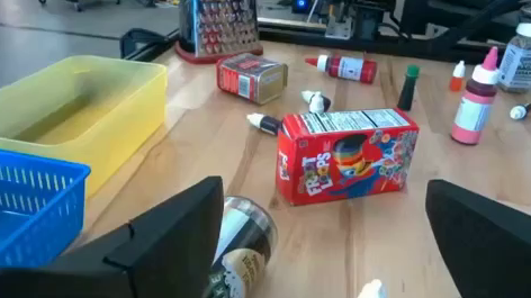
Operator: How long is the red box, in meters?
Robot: 0.116
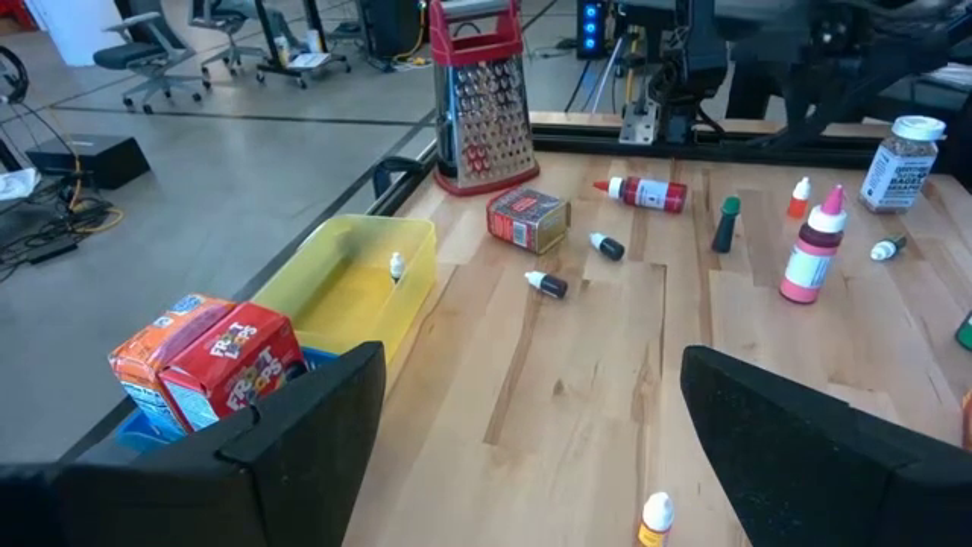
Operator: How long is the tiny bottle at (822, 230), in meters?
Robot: 0.100
